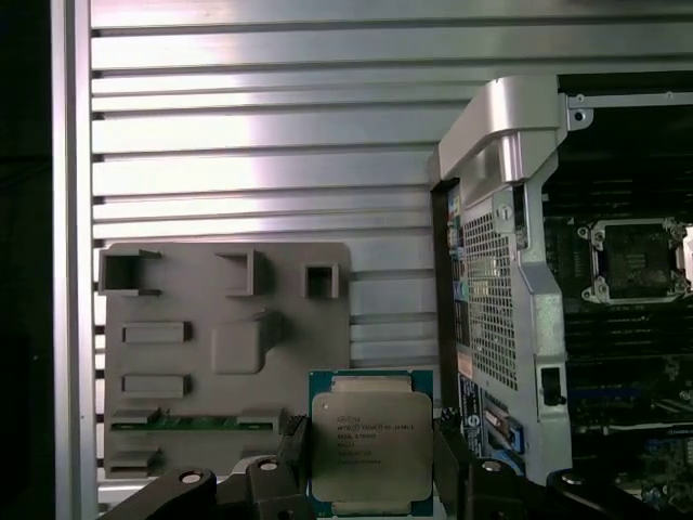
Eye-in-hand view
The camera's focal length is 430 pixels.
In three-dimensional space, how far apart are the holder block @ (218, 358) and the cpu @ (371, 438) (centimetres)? 13
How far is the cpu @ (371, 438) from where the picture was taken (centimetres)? 15
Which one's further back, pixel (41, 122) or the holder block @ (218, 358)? pixel (41, 122)
